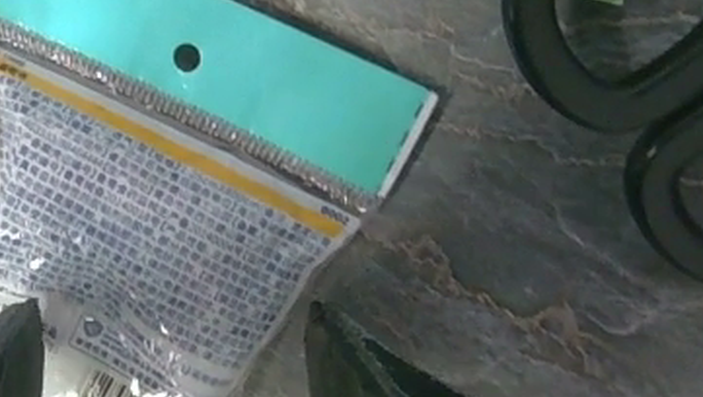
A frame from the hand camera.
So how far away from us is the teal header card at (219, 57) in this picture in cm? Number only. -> 14.1
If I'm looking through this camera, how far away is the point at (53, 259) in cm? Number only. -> 13.9
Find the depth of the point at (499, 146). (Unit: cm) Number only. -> 14.2
